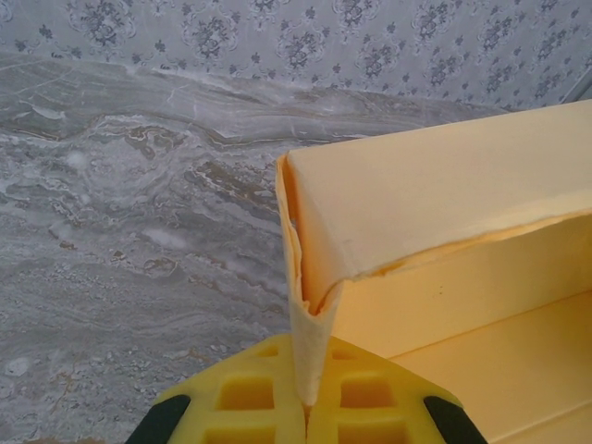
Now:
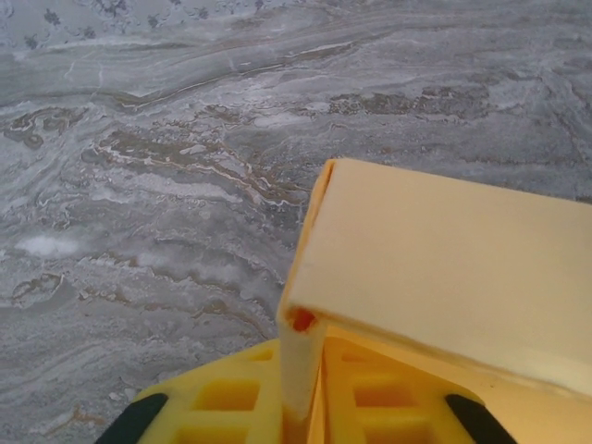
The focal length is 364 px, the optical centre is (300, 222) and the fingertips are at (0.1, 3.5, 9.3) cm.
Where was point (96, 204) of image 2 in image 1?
[196, 216]
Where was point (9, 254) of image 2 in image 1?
[139, 237]
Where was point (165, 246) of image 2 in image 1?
[244, 260]
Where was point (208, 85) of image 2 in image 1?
[275, 143]
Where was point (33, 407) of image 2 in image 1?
[164, 342]
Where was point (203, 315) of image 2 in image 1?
[267, 312]
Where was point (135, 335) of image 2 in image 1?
[225, 314]
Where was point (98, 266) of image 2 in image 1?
[200, 262]
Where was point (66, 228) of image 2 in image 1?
[176, 228]
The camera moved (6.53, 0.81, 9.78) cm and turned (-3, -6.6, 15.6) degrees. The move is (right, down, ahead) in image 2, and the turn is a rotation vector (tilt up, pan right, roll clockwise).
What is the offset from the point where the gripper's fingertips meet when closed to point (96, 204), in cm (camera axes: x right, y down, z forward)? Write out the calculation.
In image 1: (196, 216)
Lens distortion: small
Without the rotation = (196, 216) rotated by (3, 6.6, -15.6) degrees = (239, 219)
Disparity in x = 239 - 96 = 143 px
Pixels from centre = 239 - 300 = -61 px
Depth = (focal length * move right - pixels from centre * move ahead) / disparity = (364 * 6.53 - (-61) * 9.78) / 143 = (2376.92 - (-596.58)) / 143 = 2973.5 / 143 = 20.8 cm
Right of the camera = (x - centre x) * depth / focal length = (96 - 300) * 20.8 / 364 = -11.7 cm
Down from the camera = (y - centre y) * depth / focal length = (204 - 222) * 20.8 / 364 = -1.0 cm
From the fingertips = (right, down, depth) - fingertips = (-11.7, -1.0, 20.8) - (0.1, 3.5, 9.3) = (-11.8, -4.5, 11.5) cm
Between the fingers? no
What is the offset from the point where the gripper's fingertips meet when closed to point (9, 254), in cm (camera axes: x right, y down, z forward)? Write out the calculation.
In image 1: (139, 237)
Lens distortion: small
Without the rotation = (139, 237) rotated by (3, 6.6, -15.6) degrees = (194, 253)
Disparity in x = 194 - 9 = 185 px
Pixels from centre = 194 - 300 = -106 px
Depth = (focal length * move right - pixels from centre * move ahead) / disparity = (364 * 6.53 - (-106) * 9.78) / 185 = (2376.92 - (-1036.68)) / 185 = 3413.6 / 185 = 18.5 cm
Right of the camera ~ -15.0 cm
Down from the camera ~ 1.7 cm
From the fingertips = (right, down, depth) - fingertips = (-15.0, 1.7, 18.5) - (0.1, 3.5, 9.3) = (-15.1, -1.8, 9.2) cm
Between the fingers? no
